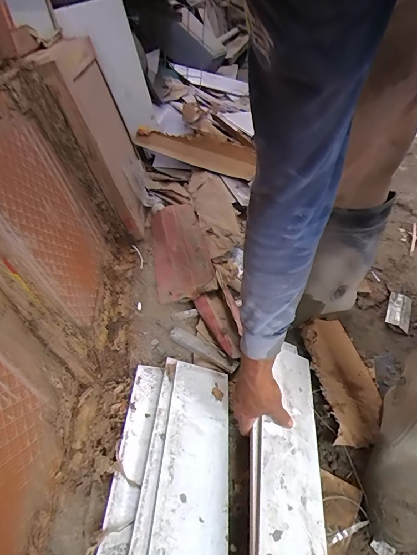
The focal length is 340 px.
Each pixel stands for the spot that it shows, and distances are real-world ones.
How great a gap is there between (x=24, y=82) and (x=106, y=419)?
775 mm

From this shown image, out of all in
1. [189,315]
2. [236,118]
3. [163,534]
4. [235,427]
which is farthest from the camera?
[236,118]

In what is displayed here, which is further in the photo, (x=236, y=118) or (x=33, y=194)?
(x=236, y=118)

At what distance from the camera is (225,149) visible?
4.566 ft

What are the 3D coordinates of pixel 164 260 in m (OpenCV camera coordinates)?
(-0.134, -0.052, 1.042)

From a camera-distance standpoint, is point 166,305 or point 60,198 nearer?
point 60,198

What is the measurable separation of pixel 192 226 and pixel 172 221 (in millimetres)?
63

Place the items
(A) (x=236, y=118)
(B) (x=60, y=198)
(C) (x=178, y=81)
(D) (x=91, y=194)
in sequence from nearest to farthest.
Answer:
(B) (x=60, y=198)
(D) (x=91, y=194)
(A) (x=236, y=118)
(C) (x=178, y=81)

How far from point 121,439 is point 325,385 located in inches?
16.35

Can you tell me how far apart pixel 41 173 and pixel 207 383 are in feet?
1.904

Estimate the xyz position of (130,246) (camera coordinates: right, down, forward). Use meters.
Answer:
(-0.250, -0.098, 1.090)

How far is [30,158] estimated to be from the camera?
2.391 ft

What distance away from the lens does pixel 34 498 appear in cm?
48.6

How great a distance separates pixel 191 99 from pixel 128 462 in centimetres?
189.0

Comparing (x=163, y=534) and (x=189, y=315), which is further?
(x=189, y=315)

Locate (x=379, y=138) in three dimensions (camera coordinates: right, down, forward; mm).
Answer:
(257, -210, 514)

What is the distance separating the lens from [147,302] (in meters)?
0.920

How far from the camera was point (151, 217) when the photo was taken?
1192 mm

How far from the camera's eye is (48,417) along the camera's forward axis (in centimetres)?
56.9

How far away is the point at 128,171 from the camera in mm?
1168

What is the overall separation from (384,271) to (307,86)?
2.981 ft

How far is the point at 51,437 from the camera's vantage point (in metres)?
0.562

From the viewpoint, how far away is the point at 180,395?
64.9cm
